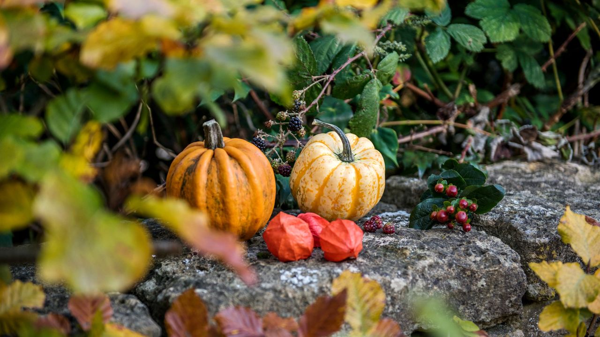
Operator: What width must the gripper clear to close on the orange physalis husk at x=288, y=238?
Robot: 5.4 centimeters
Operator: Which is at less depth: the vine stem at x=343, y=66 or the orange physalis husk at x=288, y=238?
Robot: the orange physalis husk
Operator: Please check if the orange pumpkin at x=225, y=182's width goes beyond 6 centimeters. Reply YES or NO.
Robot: YES
